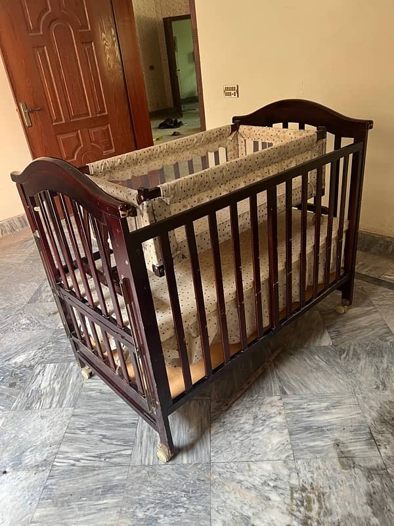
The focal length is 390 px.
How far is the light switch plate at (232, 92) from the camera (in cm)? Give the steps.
Edges: (223, 91), (238, 91)
Actual size ~ 11.1 cm
Size in pixels = 238 - 223 = 15 px
Depth = focal length * actual size / size in pixels = 390 * 11.1 / 15 = 288.6 cm
